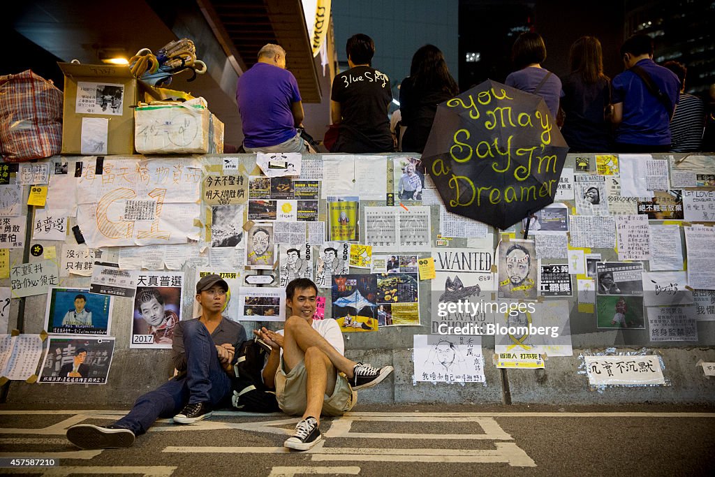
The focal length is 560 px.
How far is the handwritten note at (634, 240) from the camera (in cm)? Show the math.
Edges: (632, 214), (632, 260)
Physical size ~ 38.6 cm
Size in the image = 260 - 214 = 46 px
Distance = focal length * physical size / size in the image = 560 * 38.6 / 46 = 469.9 cm
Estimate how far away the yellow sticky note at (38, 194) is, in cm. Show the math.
Edges: (37, 185), (37, 206)
Physical size ~ 18.5 cm
Size in the image = 206 - 185 = 21 px
Distance = focal length * physical size / size in the image = 560 * 18.5 / 21 = 493.3 cm
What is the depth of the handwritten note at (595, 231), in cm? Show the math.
Edges: (569, 231), (615, 231)
Physical size ~ 38.8 cm
Size in the image = 615 - 569 = 46 px
Distance = focal length * physical size / size in the image = 560 * 38.8 / 46 = 472.3 cm
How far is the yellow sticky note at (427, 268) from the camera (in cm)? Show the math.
Edges: (426, 257), (426, 280)
Physical size ~ 18.4 cm
Size in the image = 280 - 257 = 23 px
Distance = focal length * physical size / size in the image = 560 * 18.4 / 23 = 448.0 cm
